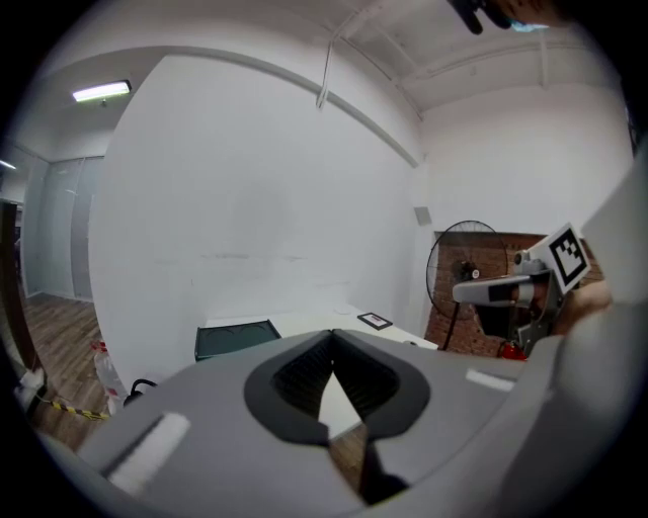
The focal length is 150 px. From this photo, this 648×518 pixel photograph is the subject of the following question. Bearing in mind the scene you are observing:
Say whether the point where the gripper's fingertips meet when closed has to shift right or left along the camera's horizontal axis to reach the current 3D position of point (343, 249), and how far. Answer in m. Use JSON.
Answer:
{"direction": "right", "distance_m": 0.104}

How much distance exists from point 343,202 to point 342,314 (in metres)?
0.642

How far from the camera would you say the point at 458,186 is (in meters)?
1.171

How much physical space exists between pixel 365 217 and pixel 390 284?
0.647 metres

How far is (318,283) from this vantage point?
2.742 feet

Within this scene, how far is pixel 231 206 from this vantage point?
21.87 inches

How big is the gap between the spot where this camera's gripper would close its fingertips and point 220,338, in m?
0.436

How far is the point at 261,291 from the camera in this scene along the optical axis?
2.178ft

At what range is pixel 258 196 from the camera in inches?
24.13

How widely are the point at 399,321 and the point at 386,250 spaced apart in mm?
831

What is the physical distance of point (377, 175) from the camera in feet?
3.388

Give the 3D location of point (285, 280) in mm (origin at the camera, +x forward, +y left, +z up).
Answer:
(724, 196, -108)

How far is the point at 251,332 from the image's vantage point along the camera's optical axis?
1.399ft

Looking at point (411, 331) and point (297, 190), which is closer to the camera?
point (297, 190)

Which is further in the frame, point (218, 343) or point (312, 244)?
point (312, 244)

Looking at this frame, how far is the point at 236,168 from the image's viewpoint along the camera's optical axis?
0.540m

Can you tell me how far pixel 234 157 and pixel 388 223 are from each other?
1.101 m

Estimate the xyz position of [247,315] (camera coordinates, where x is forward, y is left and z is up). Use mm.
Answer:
(632, 355, -260)

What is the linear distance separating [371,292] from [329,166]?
35.79 inches

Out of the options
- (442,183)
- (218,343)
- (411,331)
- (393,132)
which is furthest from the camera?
(411,331)

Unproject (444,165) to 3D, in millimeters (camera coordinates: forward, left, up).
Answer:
(1250, -1297, 1013)

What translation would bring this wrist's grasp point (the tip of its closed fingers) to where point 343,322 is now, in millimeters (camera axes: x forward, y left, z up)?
(600, -82, -259)

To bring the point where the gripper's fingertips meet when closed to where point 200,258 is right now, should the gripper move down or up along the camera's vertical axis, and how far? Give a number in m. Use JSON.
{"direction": "up", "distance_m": 0.054}

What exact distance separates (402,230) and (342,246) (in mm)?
733

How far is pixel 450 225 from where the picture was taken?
125.9cm

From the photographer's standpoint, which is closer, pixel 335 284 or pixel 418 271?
pixel 335 284

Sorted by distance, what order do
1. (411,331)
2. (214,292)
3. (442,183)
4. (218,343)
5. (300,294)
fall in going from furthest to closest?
(411,331) > (442,183) > (300,294) > (214,292) > (218,343)
